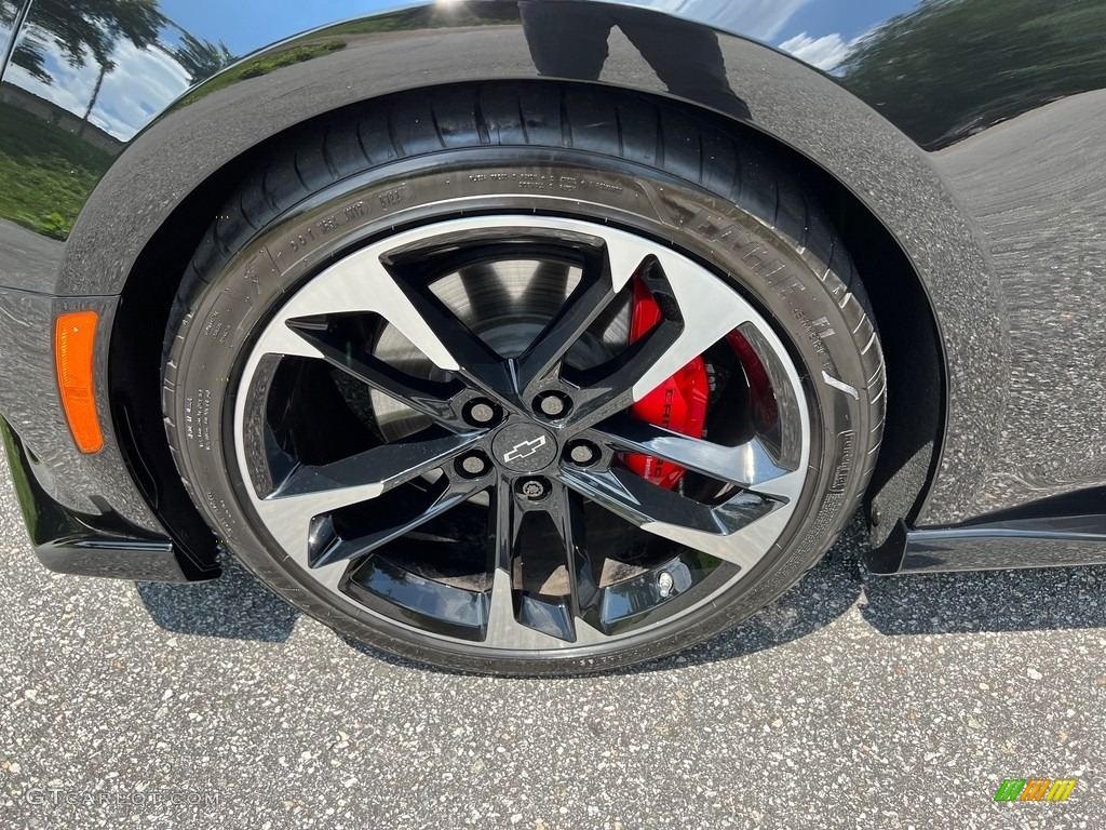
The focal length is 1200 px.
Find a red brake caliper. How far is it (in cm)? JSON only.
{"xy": [669, 397], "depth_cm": 121.2}
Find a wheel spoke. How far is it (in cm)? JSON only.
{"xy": [351, 484], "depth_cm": 115.2}
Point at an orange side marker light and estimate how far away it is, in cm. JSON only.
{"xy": [78, 376], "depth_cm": 107.6}
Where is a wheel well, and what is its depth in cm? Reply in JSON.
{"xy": [838, 200], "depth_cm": 108.6}
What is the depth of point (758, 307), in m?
1.040
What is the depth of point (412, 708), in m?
1.256
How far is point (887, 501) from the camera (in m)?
1.214
